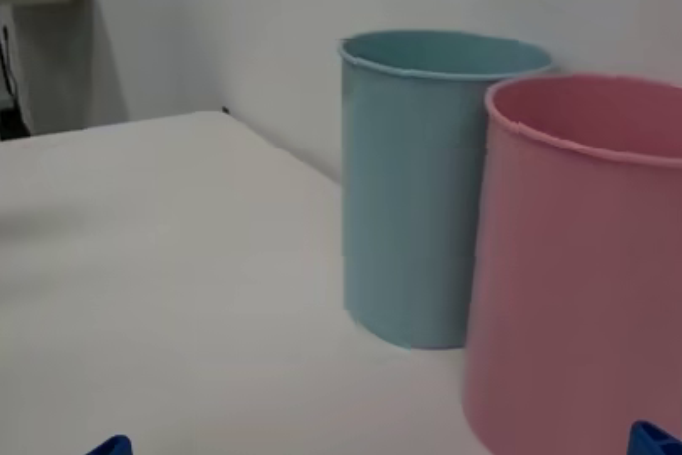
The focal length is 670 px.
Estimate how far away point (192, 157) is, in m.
0.881
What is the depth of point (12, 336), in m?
0.528
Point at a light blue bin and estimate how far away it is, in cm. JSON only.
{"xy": [413, 127], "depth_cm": 44.6}
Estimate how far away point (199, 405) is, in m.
0.468
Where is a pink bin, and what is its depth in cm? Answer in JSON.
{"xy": [603, 246], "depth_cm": 33.4}
